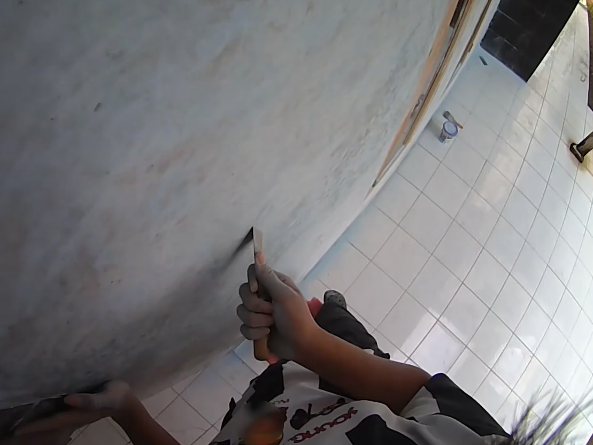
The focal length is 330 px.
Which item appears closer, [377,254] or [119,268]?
[119,268]

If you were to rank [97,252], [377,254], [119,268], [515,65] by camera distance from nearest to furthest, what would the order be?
[97,252], [119,268], [377,254], [515,65]

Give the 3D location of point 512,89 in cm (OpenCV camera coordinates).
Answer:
(208.9, -117.0, 241.6)

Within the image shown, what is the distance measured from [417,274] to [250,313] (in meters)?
1.88

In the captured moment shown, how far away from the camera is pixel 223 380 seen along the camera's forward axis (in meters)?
1.92

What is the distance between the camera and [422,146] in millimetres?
2210

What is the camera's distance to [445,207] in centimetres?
212.3

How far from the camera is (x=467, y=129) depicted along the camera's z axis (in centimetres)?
232.1

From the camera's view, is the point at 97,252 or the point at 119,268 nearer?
the point at 97,252

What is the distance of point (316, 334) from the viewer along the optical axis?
1.269 ft

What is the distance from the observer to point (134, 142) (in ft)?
0.45

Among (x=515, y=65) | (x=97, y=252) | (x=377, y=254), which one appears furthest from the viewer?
(x=515, y=65)

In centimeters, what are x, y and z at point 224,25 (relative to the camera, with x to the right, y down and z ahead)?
(-3.0, -9.2, 13.1)

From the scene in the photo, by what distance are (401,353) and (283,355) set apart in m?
1.79

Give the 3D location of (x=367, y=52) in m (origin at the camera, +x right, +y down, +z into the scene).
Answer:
(0.081, -0.176, 0.309)

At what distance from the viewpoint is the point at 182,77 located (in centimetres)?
13.4

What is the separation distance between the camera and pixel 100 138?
0.12 meters

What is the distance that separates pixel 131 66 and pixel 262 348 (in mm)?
359

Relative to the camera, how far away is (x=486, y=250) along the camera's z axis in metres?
2.10

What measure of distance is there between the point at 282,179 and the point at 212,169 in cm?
15.8

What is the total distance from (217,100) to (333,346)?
13.00 inches

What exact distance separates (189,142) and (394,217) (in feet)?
6.76
